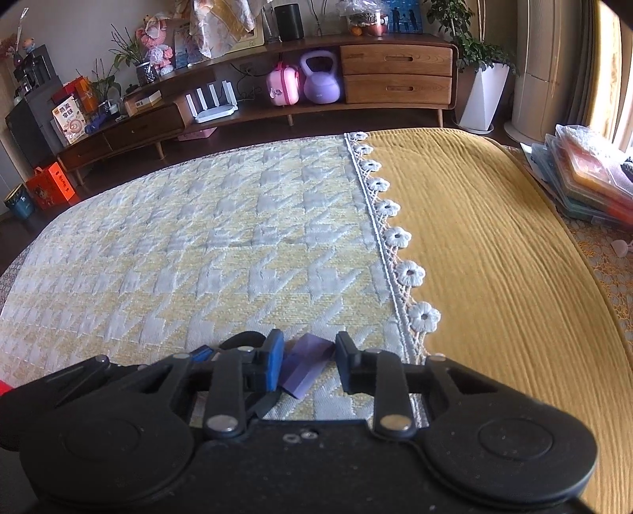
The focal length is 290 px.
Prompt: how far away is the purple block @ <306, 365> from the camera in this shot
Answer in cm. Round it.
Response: Approximately 15cm.

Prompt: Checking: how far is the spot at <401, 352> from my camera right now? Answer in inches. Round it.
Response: Depth: 6in.

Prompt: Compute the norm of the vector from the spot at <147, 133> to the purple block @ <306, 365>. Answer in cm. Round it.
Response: Close to 172cm.

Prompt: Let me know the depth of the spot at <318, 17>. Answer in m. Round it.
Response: 1.12m from the camera.

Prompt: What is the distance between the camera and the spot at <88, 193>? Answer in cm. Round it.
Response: I'd estimate 150cm.

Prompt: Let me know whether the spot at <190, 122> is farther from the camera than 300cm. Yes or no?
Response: no

